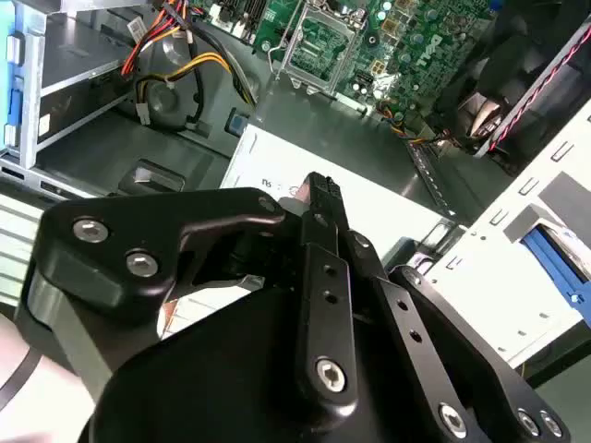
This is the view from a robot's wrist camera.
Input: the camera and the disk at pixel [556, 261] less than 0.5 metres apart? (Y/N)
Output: Y
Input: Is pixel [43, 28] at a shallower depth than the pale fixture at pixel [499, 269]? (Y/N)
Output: Y
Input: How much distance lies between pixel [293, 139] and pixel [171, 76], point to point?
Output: Looks like 129 millimetres.
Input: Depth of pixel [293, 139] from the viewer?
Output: It's about 207 millimetres away.
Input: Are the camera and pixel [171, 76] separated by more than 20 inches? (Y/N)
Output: N
